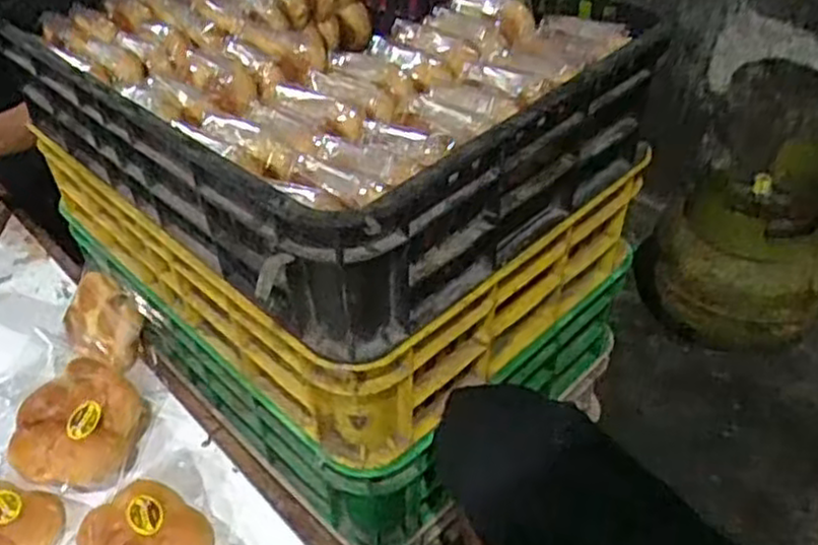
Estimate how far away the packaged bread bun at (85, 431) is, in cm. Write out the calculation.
Opposite edges: (15, 421), (147, 421)
Actual size ≈ 13.8 cm
Size in pixels = 147 - 15 = 132 px
Focal length ≈ 750 px
Depth = focal length × actual size / size in pixels = 750 × 13.8 / 132 = 78.4 cm
